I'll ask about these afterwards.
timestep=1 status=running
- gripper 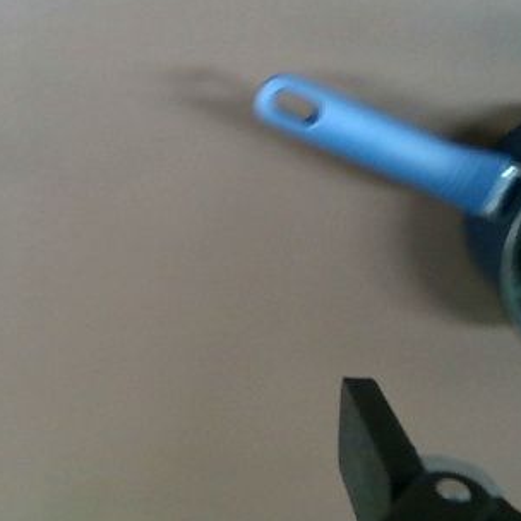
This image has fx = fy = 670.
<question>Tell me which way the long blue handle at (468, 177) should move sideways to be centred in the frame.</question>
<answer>Left</answer>
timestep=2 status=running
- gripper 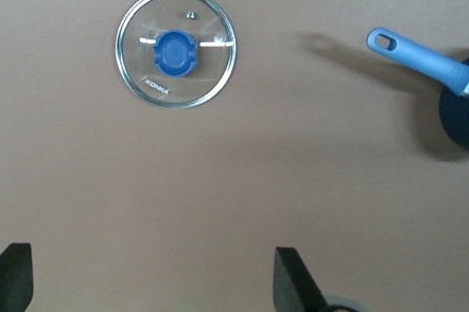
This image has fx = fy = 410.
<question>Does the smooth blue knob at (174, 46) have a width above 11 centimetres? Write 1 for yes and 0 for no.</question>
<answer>0</answer>
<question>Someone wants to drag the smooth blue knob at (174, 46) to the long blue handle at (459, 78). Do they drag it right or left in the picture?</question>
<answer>Right</answer>
